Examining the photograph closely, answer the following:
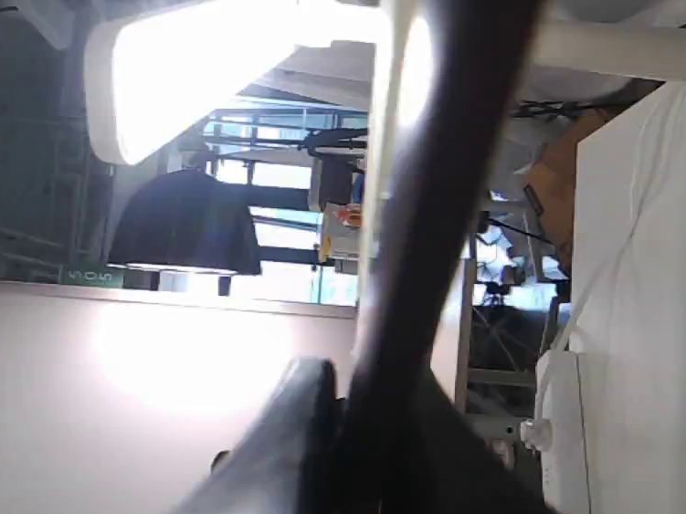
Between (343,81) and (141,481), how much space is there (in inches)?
96.22

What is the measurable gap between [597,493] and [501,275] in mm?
4016

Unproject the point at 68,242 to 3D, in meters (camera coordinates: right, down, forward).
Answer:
(-1.913, -0.105, 5.896)

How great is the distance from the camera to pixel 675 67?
46.9cm

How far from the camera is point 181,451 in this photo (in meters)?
4.51

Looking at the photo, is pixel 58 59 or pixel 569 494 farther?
pixel 58 59

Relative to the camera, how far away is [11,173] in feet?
17.32

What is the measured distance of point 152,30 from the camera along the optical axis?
10.31 inches

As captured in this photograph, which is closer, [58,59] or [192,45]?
[192,45]

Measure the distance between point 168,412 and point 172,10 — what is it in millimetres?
4496

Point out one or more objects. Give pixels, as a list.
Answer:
- guard (443, 179)

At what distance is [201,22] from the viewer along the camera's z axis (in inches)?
12.08

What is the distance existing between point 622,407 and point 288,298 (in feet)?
14.24

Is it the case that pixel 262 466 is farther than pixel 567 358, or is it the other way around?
pixel 567 358

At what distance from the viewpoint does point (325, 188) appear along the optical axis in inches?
143.28

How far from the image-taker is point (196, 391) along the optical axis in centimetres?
464.7

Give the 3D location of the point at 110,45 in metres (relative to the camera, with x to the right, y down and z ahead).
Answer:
(-0.067, -0.061, 0.239)

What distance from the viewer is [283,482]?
8.3 cm
